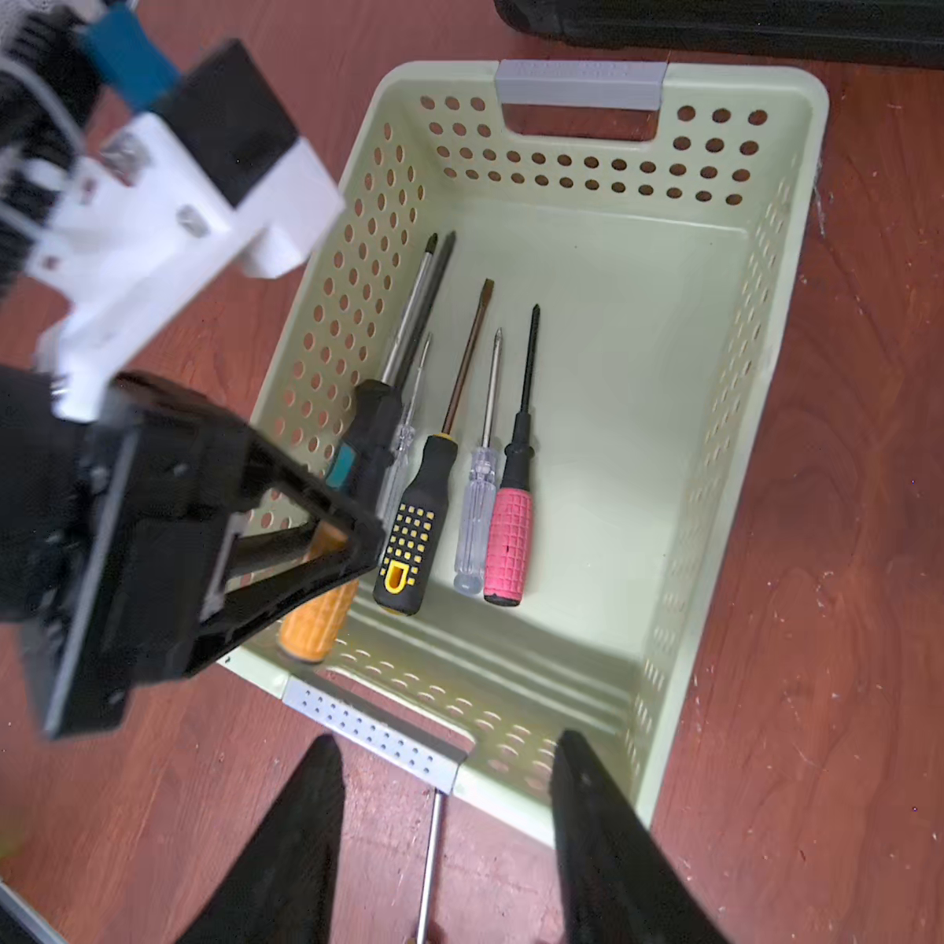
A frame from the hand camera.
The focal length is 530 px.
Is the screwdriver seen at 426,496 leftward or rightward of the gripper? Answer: left
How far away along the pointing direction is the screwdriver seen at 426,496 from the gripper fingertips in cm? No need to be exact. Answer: 19
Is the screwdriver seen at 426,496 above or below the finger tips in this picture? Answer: above
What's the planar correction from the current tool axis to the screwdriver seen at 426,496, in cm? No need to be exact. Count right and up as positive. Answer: -2, -5
